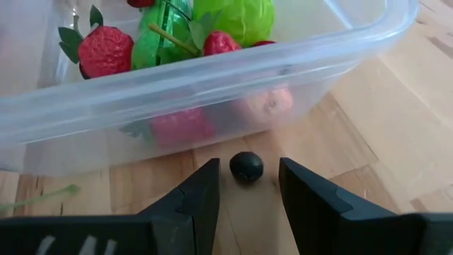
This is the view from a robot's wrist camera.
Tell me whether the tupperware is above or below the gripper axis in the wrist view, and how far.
Up: 5.3 cm
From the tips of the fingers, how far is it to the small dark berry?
0.6 cm
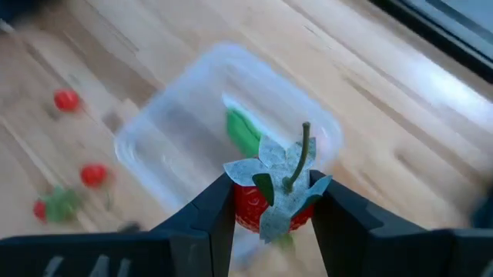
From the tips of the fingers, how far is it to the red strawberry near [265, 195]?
2.2 cm
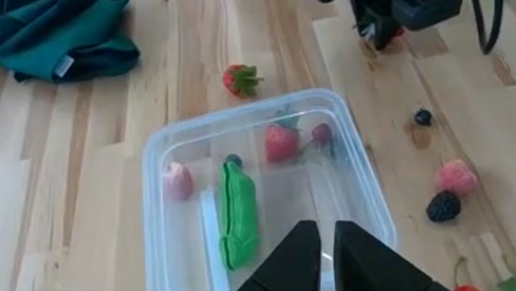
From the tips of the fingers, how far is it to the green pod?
29.1 cm
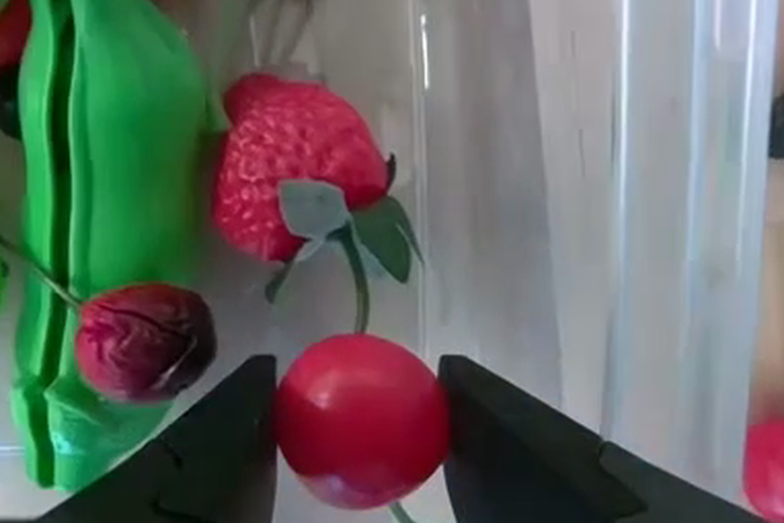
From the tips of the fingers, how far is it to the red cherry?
2.1 cm
